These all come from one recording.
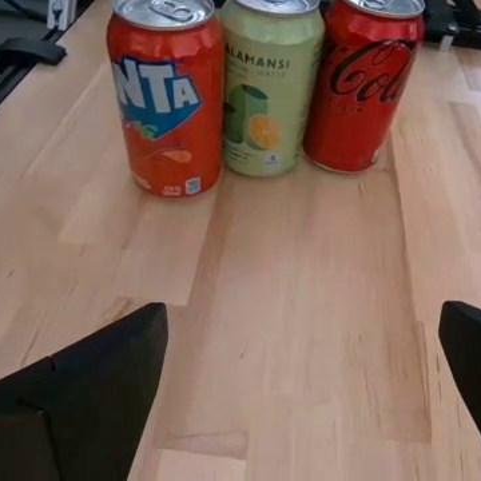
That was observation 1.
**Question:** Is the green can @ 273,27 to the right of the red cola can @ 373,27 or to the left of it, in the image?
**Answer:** Left

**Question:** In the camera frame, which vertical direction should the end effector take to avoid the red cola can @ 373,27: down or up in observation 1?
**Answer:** Down

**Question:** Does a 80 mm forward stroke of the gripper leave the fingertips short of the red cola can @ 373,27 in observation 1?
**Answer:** Yes

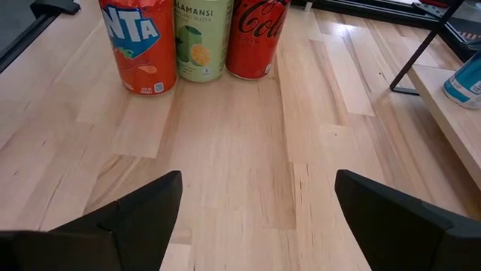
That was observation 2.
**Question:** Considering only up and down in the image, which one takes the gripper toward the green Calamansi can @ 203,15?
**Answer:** Up

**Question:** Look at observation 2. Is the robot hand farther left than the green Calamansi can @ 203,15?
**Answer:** No

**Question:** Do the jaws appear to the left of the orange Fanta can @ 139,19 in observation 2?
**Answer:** No

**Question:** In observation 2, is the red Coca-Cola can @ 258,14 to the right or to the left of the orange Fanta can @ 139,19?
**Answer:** Right

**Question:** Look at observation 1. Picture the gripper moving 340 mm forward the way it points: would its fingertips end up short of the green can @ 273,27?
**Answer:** No

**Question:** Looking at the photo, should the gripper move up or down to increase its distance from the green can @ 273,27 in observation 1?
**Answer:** Down

